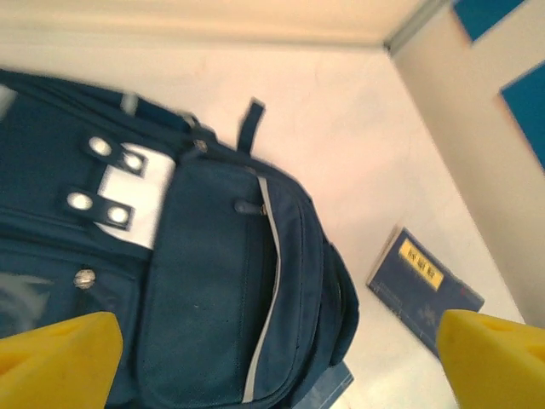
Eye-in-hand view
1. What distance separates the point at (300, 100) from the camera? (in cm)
Approximately 58.4 centimetres.
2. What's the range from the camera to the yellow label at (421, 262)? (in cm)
Somewhere near 55.5 centimetres.
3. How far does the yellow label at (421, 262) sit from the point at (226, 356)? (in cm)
approx 38.4 centimetres
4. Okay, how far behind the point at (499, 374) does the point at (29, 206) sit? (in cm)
Close to 18.8 centimetres.
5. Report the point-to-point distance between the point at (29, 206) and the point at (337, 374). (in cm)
They're about 38.9 centimetres apart.
